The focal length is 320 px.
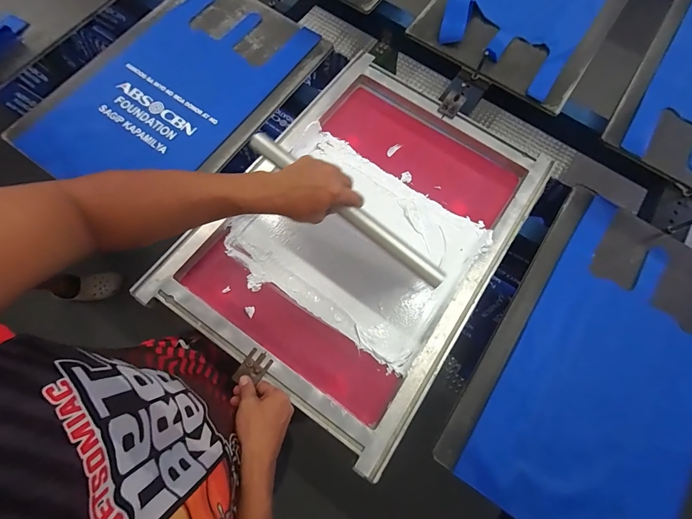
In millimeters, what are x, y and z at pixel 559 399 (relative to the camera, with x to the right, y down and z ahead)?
(381, 249, 572)

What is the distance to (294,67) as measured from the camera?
0.727m

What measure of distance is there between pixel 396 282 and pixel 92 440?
0.457 m

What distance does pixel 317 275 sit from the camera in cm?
57.8

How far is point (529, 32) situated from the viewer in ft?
2.517

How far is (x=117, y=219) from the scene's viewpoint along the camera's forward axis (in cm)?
33.6

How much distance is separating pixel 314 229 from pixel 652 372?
2.119ft

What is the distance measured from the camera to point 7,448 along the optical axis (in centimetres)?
16.6

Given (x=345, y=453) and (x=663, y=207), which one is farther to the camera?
(x=345, y=453)

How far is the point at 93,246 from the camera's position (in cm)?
33.6

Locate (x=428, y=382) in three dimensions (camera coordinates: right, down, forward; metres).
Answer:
(0.131, 0.196, 0.509)

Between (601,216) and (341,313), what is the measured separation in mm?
550

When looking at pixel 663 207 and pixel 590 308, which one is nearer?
pixel 590 308

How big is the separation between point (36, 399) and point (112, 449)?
6.2 cm

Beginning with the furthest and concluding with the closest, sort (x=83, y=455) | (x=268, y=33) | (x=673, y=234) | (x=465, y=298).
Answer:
1. (x=268, y=33)
2. (x=673, y=234)
3. (x=465, y=298)
4. (x=83, y=455)

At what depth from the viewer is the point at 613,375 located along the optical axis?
56.0 centimetres

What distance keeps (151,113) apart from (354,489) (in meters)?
1.570

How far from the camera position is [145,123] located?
26.44 inches

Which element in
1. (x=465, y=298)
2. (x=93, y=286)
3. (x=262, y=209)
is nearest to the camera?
(x=262, y=209)

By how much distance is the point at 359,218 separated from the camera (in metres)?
0.442

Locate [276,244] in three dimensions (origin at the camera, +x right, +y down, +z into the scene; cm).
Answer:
(-12.8, -2.7, 58.8)

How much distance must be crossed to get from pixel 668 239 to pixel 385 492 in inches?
53.16

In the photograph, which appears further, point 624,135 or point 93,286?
point 93,286
